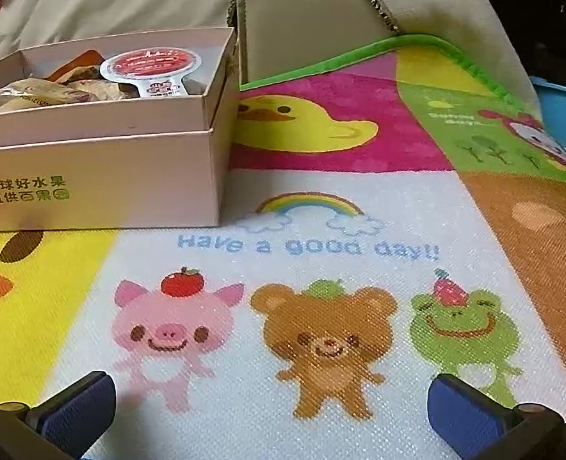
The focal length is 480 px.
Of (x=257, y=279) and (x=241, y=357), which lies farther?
(x=257, y=279)

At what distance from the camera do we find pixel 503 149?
324 mm

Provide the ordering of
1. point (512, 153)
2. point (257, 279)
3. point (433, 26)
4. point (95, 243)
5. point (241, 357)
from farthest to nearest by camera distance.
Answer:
1. point (433, 26)
2. point (512, 153)
3. point (95, 243)
4. point (257, 279)
5. point (241, 357)

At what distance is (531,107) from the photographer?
0.448m

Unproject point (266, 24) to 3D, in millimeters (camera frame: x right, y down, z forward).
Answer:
(-15, -200, 432)

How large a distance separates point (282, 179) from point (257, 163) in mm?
27

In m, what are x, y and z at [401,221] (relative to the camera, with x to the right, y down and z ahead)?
(0.061, -0.005, 0.241)

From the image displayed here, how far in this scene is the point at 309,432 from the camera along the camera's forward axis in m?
0.138

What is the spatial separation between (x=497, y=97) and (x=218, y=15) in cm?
69.5

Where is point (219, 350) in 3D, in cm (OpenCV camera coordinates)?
(-2.3, 4.3, 16.7)

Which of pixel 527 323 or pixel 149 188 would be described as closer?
pixel 527 323

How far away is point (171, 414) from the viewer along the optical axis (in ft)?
0.466

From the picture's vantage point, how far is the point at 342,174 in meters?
0.288

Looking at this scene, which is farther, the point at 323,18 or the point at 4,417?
the point at 323,18

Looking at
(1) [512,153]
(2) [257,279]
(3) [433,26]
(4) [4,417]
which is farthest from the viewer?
(3) [433,26]

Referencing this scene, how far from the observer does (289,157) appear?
0.307 m

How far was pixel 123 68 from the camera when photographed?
26.1cm

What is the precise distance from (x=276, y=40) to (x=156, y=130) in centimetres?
27.4

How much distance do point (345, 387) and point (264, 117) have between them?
0.262 metres

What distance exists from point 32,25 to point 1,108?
3.136 feet

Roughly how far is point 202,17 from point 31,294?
912 millimetres

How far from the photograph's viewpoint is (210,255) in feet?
0.706

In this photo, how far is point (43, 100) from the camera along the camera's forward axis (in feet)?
0.754
